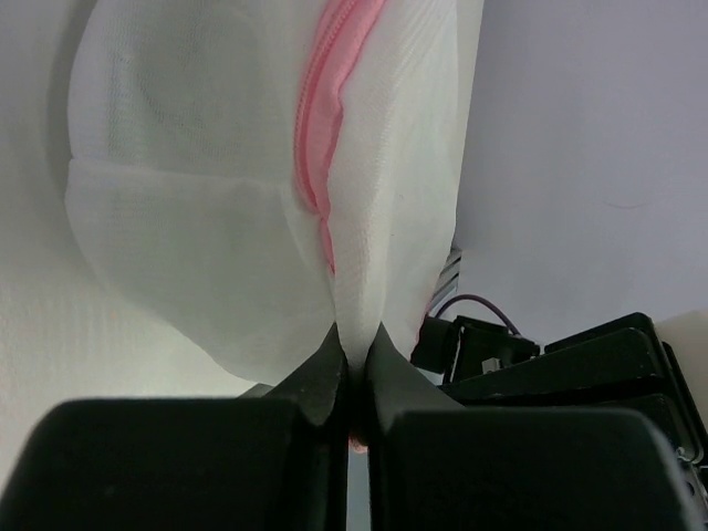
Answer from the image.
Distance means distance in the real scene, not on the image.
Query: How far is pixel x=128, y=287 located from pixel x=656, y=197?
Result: 69.3 centimetres
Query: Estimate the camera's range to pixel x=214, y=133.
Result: 18.9 centimetres
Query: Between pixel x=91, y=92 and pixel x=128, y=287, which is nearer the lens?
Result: pixel x=91, y=92
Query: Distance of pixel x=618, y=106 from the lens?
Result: 61.1 centimetres
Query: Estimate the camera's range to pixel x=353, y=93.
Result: 11.9 centimetres
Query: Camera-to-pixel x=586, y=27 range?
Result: 60.5 centimetres
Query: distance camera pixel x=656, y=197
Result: 62.0 centimetres
